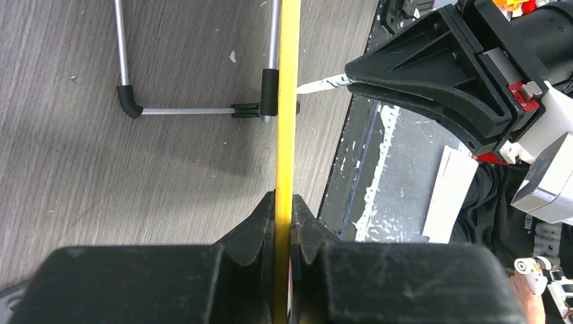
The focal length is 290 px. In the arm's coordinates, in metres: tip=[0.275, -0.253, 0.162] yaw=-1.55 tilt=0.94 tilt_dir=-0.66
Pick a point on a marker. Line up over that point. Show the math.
Marker: pixel (337, 81)
Going straight down, the gripper lands at: (175, 159)
Gap right in the image ≈ 0.110 m
Gap up in the image ≈ 0.068 m
Image right, in the arm's axes = (cos(yaw), sin(yaw)) = (cos(-1.55), sin(-1.55)) = (0.021, -1.000)
Image up, in the arm's axes = (-sin(yaw), cos(yaw)) = (1.000, 0.021)
Move = gap right × image right + gap up × image up = 0.110 × (0.021, -1.000) + 0.068 × (1.000, 0.021) = (0.070, -0.109) m
Goal = tip + move = (0.275, -0.253) + (0.070, -0.109) = (0.345, -0.362) m
Distance to move = √(0.070² + (-0.109)²) = 0.130 m
Lined up before moving (within 0.02 m)? 0.130 ≥ 0.02, so no
